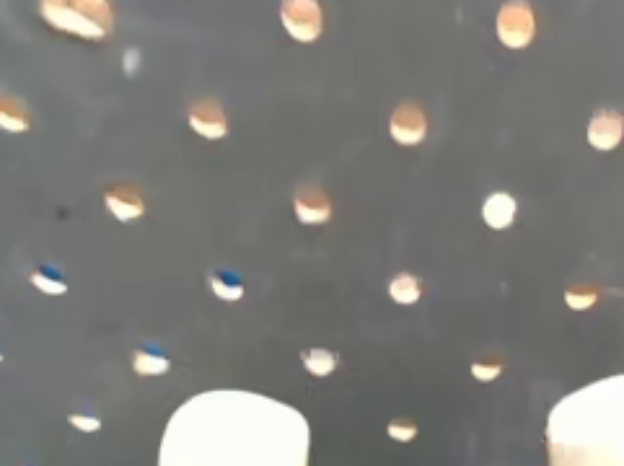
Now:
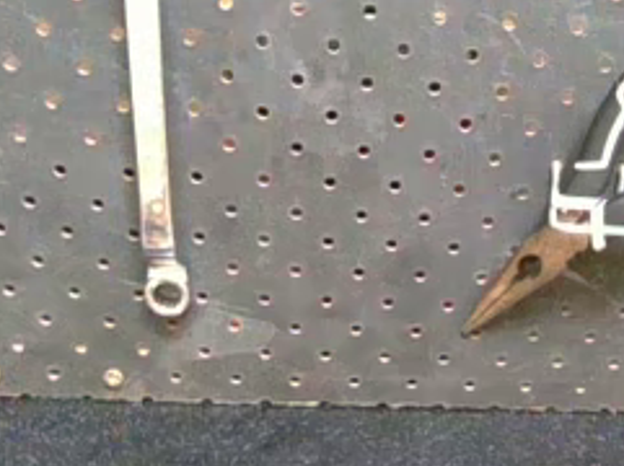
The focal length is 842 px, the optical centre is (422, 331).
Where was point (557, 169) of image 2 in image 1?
out of view
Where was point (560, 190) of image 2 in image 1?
out of view
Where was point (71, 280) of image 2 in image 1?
out of view
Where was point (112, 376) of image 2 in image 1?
out of view
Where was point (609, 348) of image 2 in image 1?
out of view
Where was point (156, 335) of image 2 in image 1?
out of view
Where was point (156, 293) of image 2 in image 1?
out of view
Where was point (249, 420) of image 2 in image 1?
out of view
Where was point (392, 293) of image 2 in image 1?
out of view
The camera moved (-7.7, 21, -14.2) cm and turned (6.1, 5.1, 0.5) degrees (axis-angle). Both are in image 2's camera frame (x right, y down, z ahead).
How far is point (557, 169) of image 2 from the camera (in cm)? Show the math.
In image 1: out of view, so can't triangulate
Estimated depth ≈ 33.5 cm
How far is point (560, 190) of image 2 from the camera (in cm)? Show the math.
In image 1: out of view, so can't triangulate
Estimated depth ≈ 33.1 cm
